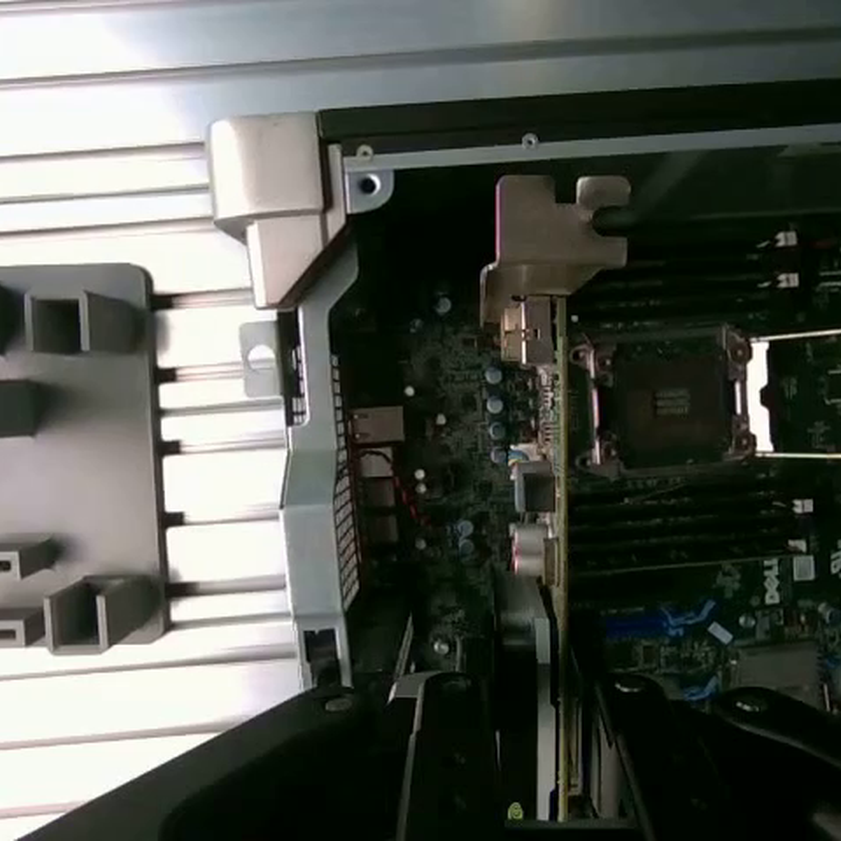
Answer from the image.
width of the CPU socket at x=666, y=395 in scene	82 mm
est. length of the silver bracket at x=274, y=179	56 mm
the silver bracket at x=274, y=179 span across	40 mm
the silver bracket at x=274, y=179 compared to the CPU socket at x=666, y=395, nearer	The silver bracket
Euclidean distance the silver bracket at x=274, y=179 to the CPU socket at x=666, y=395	227 mm
